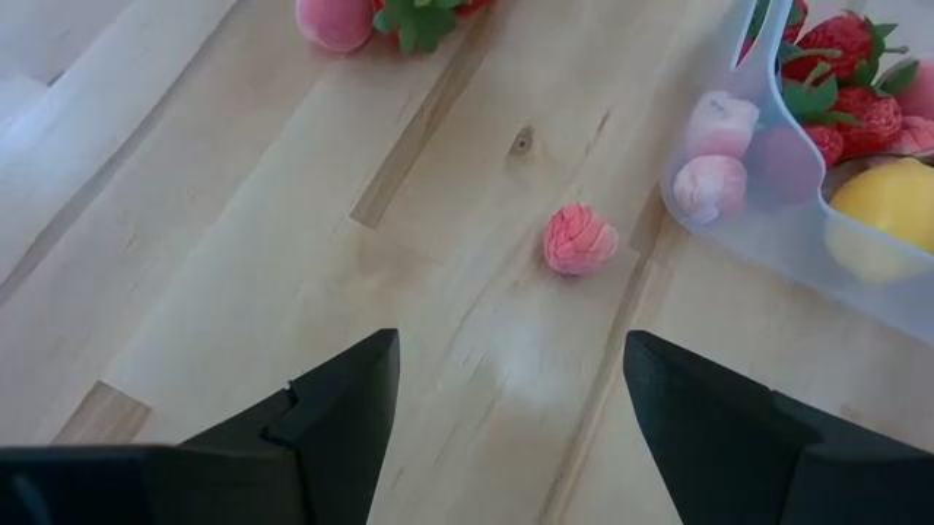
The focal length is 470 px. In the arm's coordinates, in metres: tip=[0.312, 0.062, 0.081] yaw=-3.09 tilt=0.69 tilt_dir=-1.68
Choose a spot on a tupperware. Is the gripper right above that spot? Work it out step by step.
Tupperware: pixel (817, 232)
Spot straight below the gripper: (471, 381)
Offset right in the image ≈ 0.123 m
Offset up in the image ≈ 0.051 m
Image right, in the arm's axes = (cos(yaw), sin(yaw)) = (cos(-3.09), sin(-3.09)) = (-0.999, -0.052)
Image up, in the arm's axes = (-sin(yaw), cos(yaw)) = (0.052, -0.999)
Move = offset right × image right + offset up × image up = 0.123 × (-0.999, -0.052) + 0.051 × (0.052, -0.999) = (-0.120, -0.057) m
Target = tip + move = (0.312, 0.062) + (-0.120, -0.057) = (0.192, 0.005) m
Distance to move = √((-0.120)² + (-0.057)²) = 0.133 m
Lined up (within 0.02 m)? 0.133 ≥ 0.02, so no
